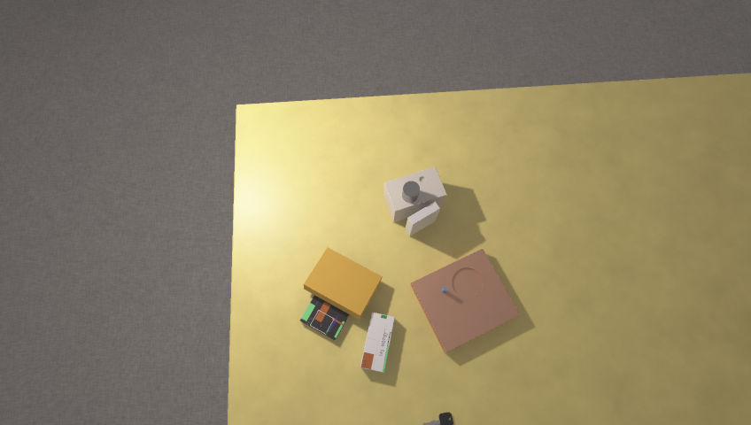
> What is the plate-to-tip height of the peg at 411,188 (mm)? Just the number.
29
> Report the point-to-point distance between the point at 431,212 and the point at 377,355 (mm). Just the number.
242
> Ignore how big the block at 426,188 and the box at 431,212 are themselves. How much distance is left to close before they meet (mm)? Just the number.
7
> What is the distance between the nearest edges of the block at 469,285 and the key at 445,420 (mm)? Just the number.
88
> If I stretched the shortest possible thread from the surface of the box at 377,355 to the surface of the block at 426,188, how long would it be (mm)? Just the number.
162
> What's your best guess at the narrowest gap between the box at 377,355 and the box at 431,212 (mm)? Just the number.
142
